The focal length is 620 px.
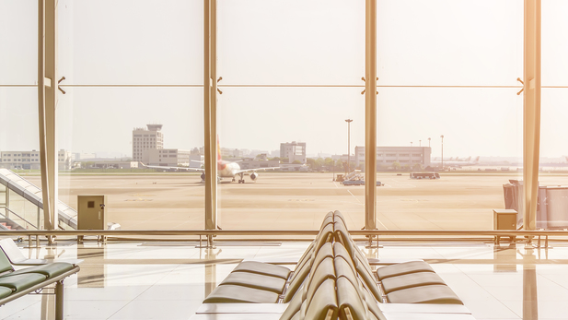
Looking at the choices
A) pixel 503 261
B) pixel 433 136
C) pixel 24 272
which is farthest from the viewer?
pixel 433 136

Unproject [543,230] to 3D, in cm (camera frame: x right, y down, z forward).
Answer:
(386, 104, 879)

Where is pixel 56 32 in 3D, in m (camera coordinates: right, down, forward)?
(-3.28, -1.84, 9.43)

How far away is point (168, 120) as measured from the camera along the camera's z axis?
31.0 feet

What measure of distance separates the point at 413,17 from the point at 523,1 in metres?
1.65

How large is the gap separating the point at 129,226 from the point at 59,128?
1772mm

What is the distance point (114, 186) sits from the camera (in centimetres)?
965

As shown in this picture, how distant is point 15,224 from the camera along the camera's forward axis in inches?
389

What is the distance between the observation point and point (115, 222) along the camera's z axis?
10.2 m

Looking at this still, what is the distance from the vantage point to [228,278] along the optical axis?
4.72m

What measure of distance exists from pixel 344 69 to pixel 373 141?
1.14 meters

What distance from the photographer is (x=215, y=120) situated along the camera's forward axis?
30.4 feet

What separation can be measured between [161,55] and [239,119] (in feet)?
4.89

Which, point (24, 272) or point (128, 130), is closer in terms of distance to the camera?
point (24, 272)

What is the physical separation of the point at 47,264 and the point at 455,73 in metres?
6.18

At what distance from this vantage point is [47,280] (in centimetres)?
492

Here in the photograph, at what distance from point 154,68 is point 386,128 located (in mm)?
3547

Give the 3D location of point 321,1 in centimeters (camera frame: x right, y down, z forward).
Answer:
(58, -235, 927)

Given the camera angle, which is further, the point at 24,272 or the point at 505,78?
the point at 505,78

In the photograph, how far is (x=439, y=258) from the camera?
817 centimetres

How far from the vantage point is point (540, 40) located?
8873 mm

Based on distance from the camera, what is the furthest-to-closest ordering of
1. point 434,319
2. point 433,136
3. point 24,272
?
point 433,136 → point 24,272 → point 434,319

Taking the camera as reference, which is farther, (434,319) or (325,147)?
(325,147)
